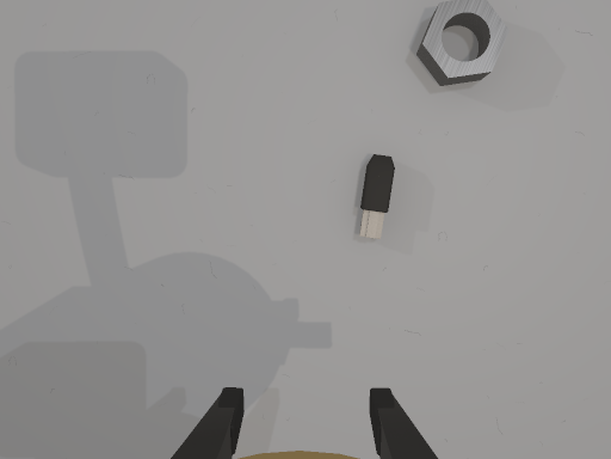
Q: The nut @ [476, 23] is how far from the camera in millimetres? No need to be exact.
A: Roughly 266 millimetres.
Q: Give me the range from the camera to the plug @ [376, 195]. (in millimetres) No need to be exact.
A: Roughly 272 millimetres.
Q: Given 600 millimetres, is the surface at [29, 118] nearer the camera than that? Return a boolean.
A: True
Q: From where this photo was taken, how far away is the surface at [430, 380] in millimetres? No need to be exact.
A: Roughly 293 millimetres.
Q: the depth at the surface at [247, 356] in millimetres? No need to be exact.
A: Roughly 298 millimetres.
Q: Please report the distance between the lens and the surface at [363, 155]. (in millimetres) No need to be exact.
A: Roughly 285 millimetres.
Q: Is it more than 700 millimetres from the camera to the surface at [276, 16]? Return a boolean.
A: False
